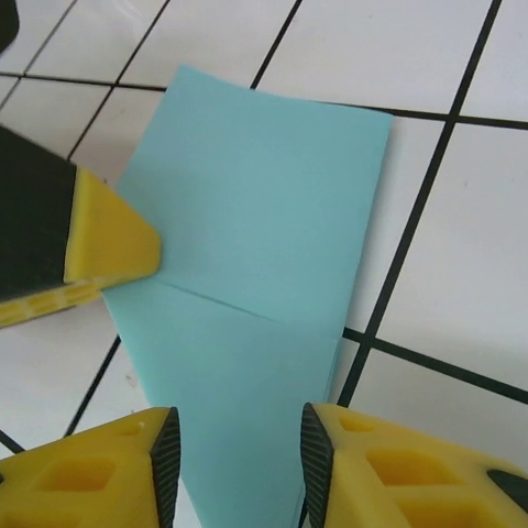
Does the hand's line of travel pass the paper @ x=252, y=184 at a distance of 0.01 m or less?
no
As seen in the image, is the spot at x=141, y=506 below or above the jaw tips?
below
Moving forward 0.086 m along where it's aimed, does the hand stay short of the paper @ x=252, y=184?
yes
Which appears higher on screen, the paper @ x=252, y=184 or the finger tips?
the paper @ x=252, y=184
